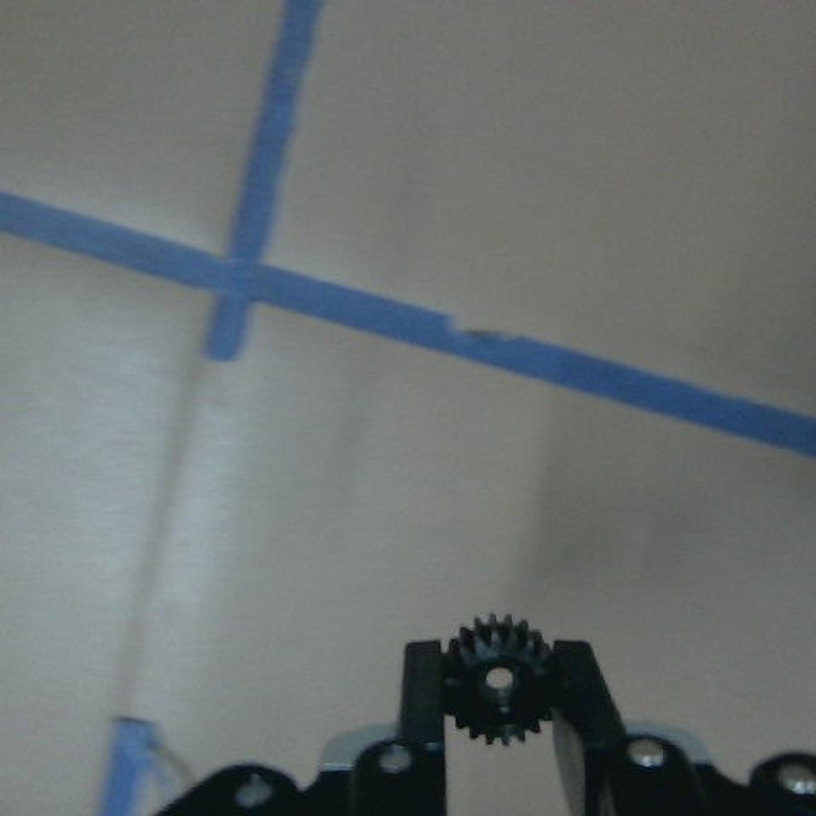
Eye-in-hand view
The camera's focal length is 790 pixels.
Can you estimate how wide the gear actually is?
1.9 centimetres
